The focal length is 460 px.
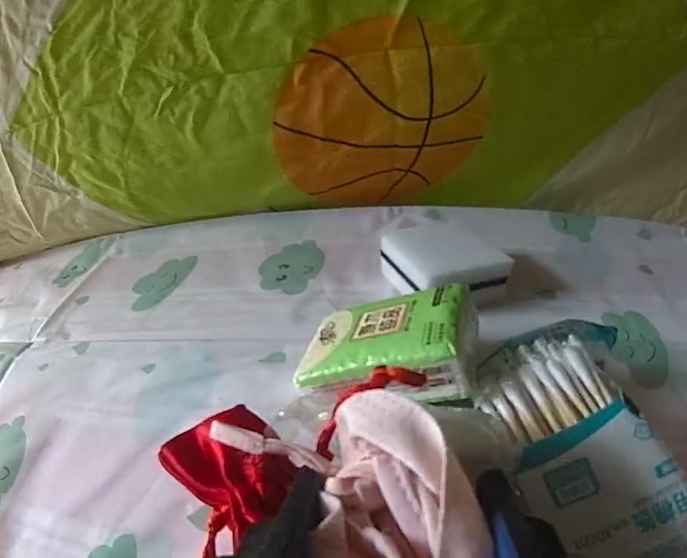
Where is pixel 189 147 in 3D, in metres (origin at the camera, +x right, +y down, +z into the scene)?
(-0.114, -0.100, 0.314)

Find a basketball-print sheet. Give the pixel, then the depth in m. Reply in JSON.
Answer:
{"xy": [381, 105], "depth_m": 0.289}

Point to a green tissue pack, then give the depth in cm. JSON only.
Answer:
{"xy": [389, 336], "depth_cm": 16.9}

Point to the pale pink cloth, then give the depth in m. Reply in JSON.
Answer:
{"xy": [412, 529], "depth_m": 0.088}

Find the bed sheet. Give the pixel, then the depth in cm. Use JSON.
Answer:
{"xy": [40, 381], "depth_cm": 22.8}

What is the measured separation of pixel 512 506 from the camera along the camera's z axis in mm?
87

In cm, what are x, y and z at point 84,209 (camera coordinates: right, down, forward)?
(-23.0, -7.1, 35.5)

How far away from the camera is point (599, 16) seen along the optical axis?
0.756 feet

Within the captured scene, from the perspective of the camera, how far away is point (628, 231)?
31.1cm

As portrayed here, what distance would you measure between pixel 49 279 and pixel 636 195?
0.511m

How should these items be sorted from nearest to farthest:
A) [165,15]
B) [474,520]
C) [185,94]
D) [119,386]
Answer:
[474,520], [119,386], [165,15], [185,94]

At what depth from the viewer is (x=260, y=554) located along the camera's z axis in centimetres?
7.6

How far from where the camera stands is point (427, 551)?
83mm

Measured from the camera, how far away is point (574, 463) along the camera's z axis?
12.8 cm

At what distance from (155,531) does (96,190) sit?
0.294m

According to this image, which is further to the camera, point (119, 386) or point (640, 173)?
point (640, 173)

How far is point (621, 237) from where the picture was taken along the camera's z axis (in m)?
0.304

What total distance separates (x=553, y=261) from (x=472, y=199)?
89 millimetres

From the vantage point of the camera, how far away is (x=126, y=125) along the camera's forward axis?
0.303 meters

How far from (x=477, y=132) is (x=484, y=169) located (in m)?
0.034

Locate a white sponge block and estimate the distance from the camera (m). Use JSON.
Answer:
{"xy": [448, 262], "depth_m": 0.237}

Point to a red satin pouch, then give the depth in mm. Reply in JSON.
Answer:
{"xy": [227, 461], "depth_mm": 124}

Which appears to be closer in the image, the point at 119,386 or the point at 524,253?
the point at 119,386
